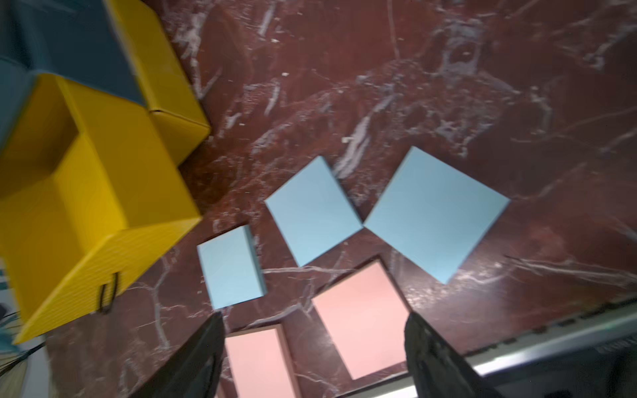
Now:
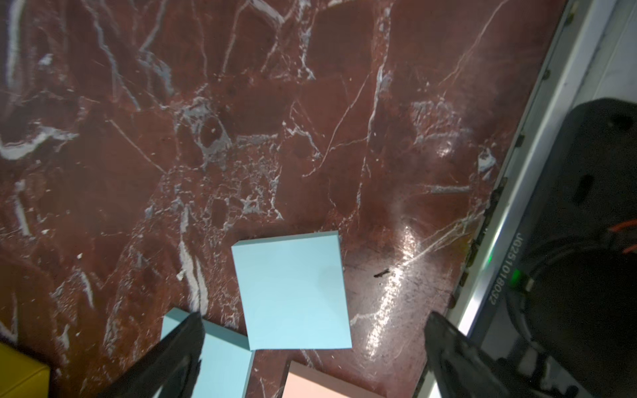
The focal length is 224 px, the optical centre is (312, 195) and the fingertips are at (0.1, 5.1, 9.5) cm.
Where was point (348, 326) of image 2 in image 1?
[456, 269]
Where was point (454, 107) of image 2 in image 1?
out of view
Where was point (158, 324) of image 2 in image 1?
[302, 160]
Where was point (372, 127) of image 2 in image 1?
[618, 144]
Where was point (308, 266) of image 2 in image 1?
[461, 204]
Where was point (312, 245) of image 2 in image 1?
[480, 192]
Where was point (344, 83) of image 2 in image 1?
[625, 92]
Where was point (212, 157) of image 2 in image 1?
[446, 73]
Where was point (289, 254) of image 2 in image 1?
[454, 185]
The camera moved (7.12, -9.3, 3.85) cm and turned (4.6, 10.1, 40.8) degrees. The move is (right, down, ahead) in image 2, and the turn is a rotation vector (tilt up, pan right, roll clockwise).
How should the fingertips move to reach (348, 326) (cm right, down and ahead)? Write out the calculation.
Same point in image 1: (456, 269)
Lens distortion: small
With the camera's turn undone = (456, 269) rotated by (-4.6, -10.1, -40.8) degrees = (426, 189)
Disparity in y = 189 - 326 = -137 px
Pixels from centre = 189 - 195 = -6 px
Depth = (focal length · move down - pixels from centre · move ahead) / disparity = (224 · (-9.3) - (-6) · 3.85) / (-137) = (-2083.2 - (-23.1)) / (-137) = -2060.1 / (-137) = 15.0 cm
Right of the camera ≈ 2.4 cm
Down from the camera ≈ 8.2 cm
Offset = (right, down, depth) - fingertips = (2.4, 8.2, 15.0) - (0.1, 5.1, 9.5) = (2.3, 3.1, 5.5) cm
Between the fingers? no
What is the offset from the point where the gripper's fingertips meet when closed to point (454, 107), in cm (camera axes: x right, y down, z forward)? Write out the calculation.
Same point in image 1: out of view, so can't triangulate
Depth by eye ≈ 13.7 cm
Right of the camera ≈ 8.7 cm
Down from the camera ≈ -5.1 cm
Offset = (right, down, depth) - fingertips = (8.7, -5.1, 13.7) - (0.1, 5.1, 9.5) = (8.6, -10.2, 4.2) cm
Between the fingers? no
